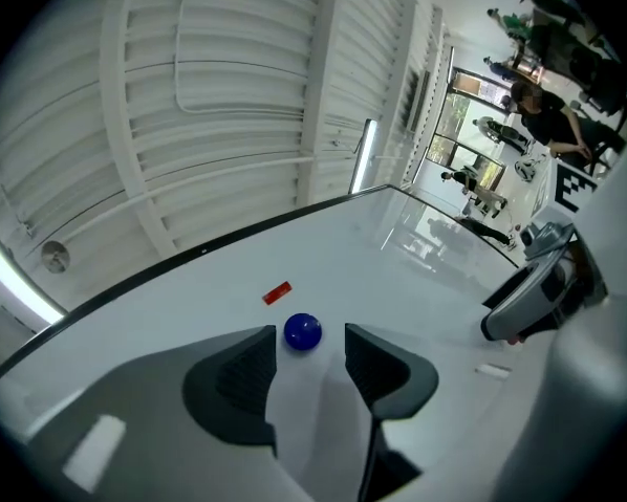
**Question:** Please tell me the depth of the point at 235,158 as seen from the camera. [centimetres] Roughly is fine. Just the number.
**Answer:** 107

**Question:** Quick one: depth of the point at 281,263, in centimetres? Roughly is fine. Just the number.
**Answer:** 16

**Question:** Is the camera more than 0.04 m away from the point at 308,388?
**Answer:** Yes.

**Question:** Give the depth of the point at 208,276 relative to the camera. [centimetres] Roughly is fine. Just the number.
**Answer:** 14

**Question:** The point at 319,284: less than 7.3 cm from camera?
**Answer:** No.

